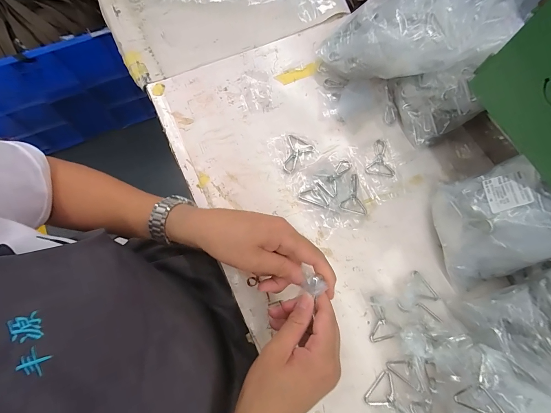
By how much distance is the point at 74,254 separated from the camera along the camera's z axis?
0.23 meters

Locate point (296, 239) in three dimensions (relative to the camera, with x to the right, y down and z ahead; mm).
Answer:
(23, 36, 308)

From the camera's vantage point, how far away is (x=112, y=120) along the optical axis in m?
1.23

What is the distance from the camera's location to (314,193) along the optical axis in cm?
43.2

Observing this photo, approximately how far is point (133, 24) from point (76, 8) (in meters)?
0.81

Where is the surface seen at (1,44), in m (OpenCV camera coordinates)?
(-1.004, -0.593, 1.034)

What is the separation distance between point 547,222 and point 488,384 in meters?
0.18

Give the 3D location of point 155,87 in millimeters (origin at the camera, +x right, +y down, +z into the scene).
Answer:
(-205, -202, 482)

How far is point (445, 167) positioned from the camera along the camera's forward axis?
0.47m

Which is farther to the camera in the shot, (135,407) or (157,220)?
(157,220)

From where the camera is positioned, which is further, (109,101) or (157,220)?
(109,101)

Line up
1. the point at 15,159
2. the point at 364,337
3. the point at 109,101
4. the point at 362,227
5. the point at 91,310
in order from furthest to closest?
the point at 109,101 > the point at 362,227 > the point at 364,337 > the point at 15,159 > the point at 91,310

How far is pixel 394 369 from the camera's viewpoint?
0.36 m

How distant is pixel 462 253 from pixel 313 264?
0.21 metres

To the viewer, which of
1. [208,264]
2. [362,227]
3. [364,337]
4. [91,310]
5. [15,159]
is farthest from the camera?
[208,264]

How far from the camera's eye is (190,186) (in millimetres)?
439

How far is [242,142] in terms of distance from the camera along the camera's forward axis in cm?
46.2

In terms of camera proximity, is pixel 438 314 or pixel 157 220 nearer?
pixel 157 220

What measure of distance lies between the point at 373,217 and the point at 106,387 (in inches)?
14.77

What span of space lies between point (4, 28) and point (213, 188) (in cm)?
124.6

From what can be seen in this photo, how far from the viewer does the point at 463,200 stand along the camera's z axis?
14.38 inches

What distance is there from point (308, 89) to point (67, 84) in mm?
980

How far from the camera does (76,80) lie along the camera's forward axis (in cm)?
100.9
